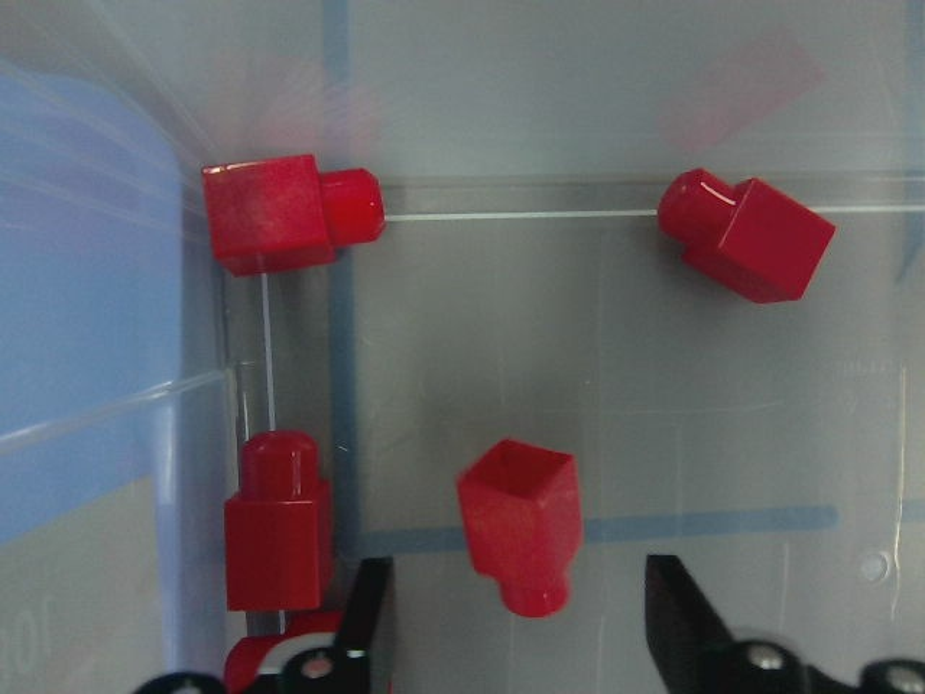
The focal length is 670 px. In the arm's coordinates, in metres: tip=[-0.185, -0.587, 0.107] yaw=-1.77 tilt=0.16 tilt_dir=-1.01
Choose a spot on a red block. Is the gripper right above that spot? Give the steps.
Red block: pixel (519, 528)
Going straight down, the gripper lands at: (482, 522)
Offset right in the picture ≈ 0.011 m
Offset up in the picture ≈ -0.001 m
Picture right, in the arm's axes = (cos(yaw), sin(yaw)) = (cos(-1.77), sin(-1.77)) = (-0.198, -0.980)
Picture up, in the arm's axes = (-sin(yaw), cos(yaw)) = (0.980, -0.198)
Move = offset right * picture right + offset up * picture up = 0.011 * (-0.198, -0.980) + (-0.001) * (0.980, -0.198) = (-0.003, -0.011) m
Target = tip + move = (-0.185, -0.587) + (-0.003, -0.011) = (-0.188, -0.598) m
Distance to move = sqrt((-0.003)^2 + (-0.011)^2) = 0.011 m
Lined up (within 0.02 m)? 0.011 < 0.02, so yes
